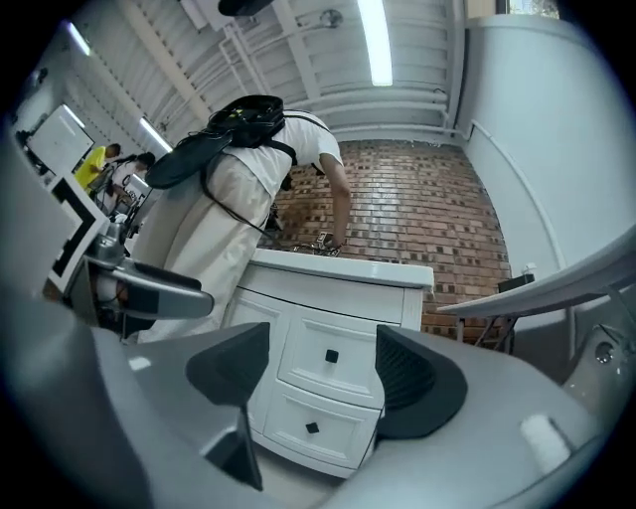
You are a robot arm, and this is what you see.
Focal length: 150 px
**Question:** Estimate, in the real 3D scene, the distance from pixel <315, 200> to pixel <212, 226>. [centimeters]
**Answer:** 107.4

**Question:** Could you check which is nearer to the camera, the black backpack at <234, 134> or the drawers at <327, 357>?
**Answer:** drawers

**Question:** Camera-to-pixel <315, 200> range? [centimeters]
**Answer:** 134.2

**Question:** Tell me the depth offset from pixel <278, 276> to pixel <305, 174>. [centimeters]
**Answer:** 109.1

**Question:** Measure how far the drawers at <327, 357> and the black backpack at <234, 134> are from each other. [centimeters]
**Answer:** 74.6

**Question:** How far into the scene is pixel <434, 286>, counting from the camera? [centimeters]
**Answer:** 73.5

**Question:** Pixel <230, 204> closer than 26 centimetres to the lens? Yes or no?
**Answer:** no

